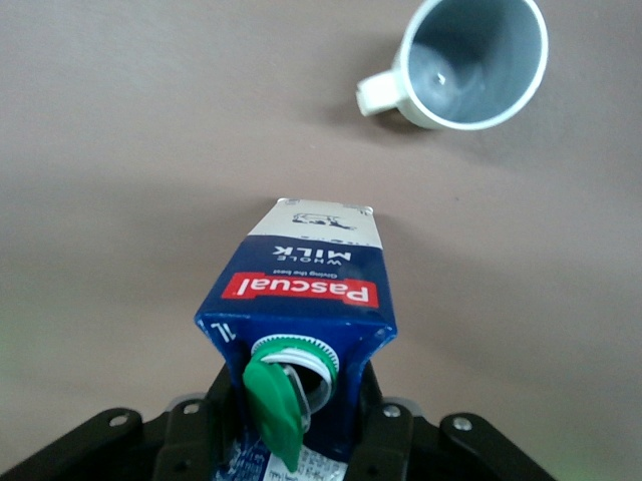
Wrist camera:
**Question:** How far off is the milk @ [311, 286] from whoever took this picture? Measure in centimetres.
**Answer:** 13.6

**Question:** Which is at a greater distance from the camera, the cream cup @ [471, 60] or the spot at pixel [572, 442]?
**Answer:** spot at pixel [572, 442]

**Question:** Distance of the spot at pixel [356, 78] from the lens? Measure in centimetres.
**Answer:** 31.8

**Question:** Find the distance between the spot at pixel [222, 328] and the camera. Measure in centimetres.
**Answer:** 12.0

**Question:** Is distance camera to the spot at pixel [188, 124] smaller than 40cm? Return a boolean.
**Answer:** True

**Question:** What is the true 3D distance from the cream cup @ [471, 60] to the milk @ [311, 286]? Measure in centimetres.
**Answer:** 26.1

